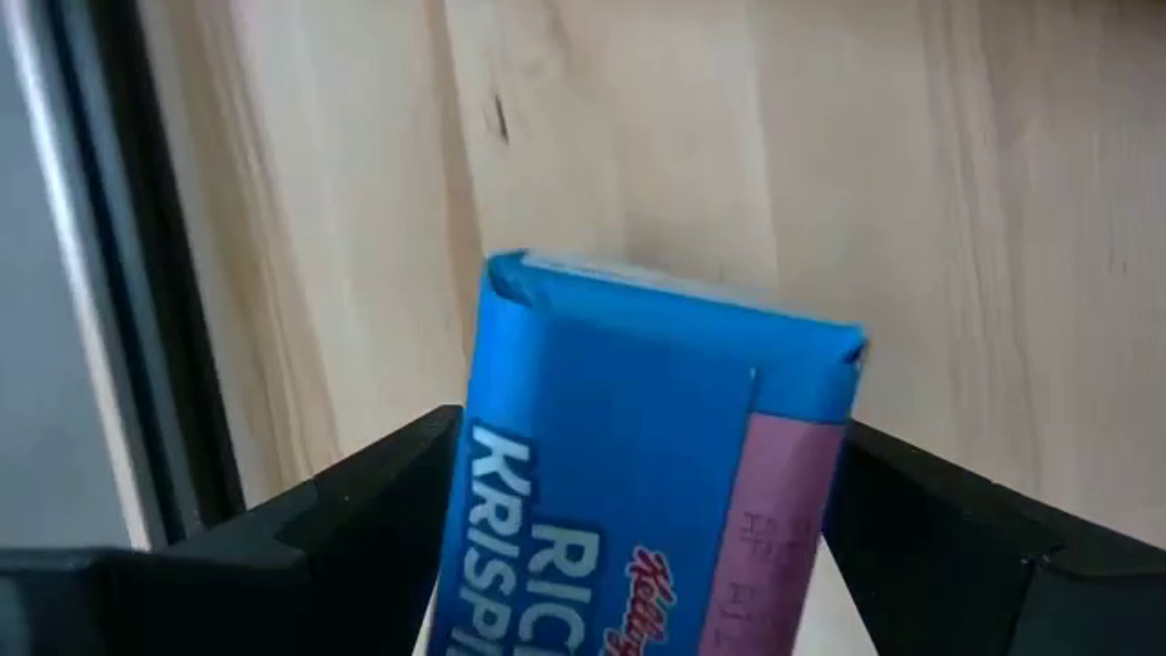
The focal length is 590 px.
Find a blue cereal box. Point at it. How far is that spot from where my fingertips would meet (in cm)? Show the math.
Where the fingertips would meet: at (641, 436), depth ≈ 11.0 cm
Blue cereal box: at (662, 394), depth ≈ 5.9 cm
Ahead = object depth − fingertip depth = 5.9 − 11.0 = -5.1 cm
Right of the fingertips ≈ -0.3 cm
Down from the fingertips ≈ -1.3 cm
Total distance = √(ahead² + right² + down²) = √((-5.1)² + (-0.3)² + (-1.3)²) = 5.3 cm
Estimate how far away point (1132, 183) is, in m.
0.160
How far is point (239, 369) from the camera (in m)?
0.193
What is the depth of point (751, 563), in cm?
6.0
